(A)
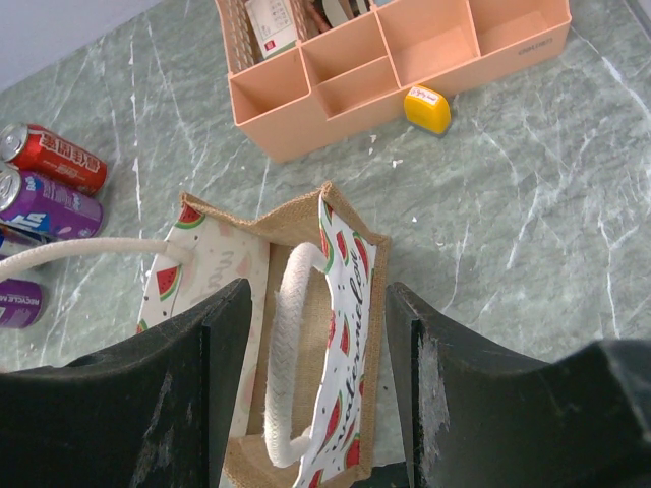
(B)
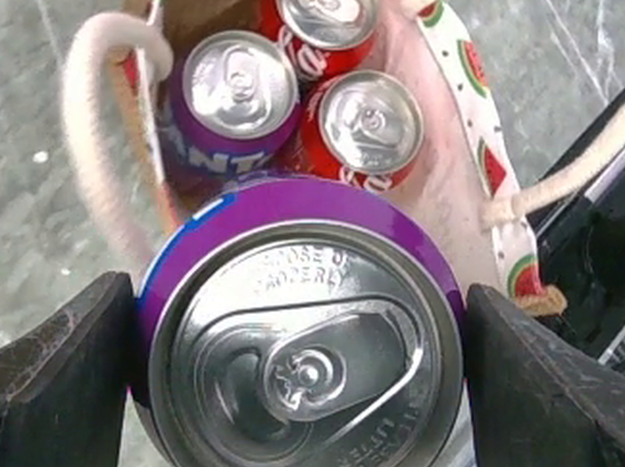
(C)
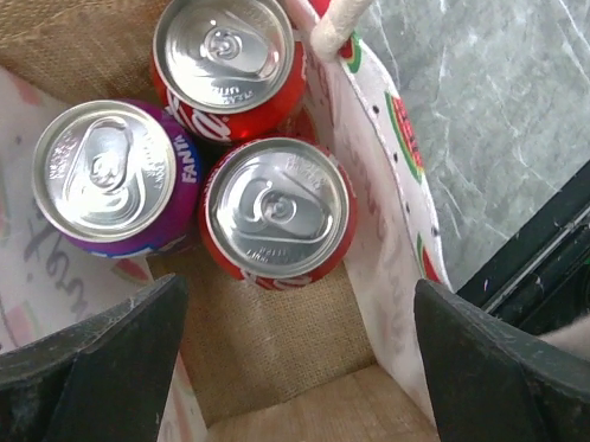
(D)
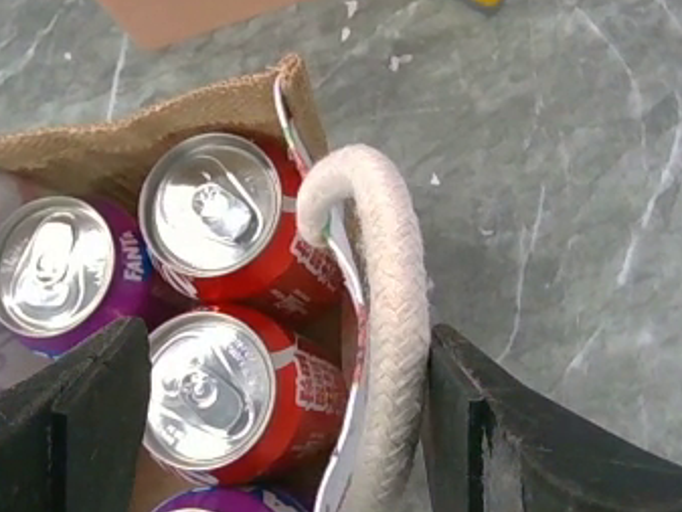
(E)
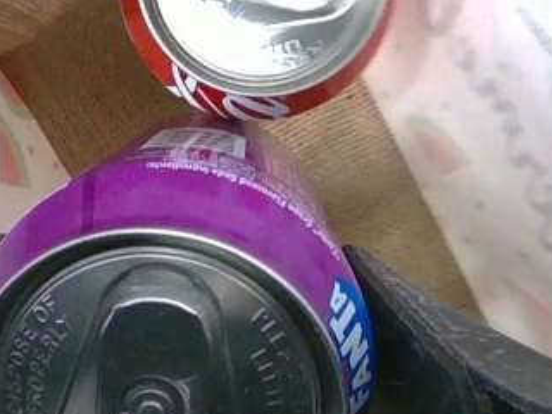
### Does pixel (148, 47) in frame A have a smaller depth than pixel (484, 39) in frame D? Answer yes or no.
no

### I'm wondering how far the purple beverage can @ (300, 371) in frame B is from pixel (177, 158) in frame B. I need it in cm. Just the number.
26.3

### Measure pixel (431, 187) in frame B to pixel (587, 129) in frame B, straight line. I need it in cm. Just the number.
22.6

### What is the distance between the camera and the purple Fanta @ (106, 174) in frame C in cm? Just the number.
17.5

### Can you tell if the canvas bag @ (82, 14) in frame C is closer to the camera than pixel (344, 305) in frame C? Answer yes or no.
yes

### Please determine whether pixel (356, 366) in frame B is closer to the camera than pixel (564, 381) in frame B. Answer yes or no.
no

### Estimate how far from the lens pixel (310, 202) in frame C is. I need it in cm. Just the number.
17.8

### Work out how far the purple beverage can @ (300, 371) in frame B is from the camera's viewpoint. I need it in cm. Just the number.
13.0

